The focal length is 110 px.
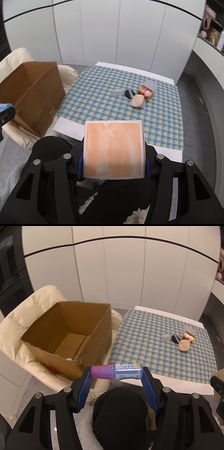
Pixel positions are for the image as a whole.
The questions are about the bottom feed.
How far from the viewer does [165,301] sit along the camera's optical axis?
1164 millimetres

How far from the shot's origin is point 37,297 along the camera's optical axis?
475 mm

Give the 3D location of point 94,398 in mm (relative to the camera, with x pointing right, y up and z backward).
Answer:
(-66, -219, -341)

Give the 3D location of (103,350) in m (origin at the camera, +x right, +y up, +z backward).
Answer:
(-0.035, -0.049, -0.419)

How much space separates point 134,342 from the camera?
48.8 centimetres

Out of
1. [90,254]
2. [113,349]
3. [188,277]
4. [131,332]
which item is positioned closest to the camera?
[113,349]

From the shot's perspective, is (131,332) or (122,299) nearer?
(131,332)

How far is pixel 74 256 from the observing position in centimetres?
103.3

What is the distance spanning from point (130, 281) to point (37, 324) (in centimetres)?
112.1

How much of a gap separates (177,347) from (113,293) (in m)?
1.133

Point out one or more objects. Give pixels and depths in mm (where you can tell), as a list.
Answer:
- open cardboard box [68,336]: 592 mm
- cream armchair [19,322]
- small bottle [117,371]: 106 mm
- dark-clothed knee [119,414]

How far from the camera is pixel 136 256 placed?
888 millimetres

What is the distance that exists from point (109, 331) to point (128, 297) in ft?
3.357

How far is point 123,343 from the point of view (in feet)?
1.590

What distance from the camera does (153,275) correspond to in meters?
0.987

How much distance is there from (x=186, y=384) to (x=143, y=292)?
1.153 metres

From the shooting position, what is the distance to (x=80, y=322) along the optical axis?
52.2 cm

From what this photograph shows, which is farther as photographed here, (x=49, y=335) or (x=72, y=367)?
(x=49, y=335)
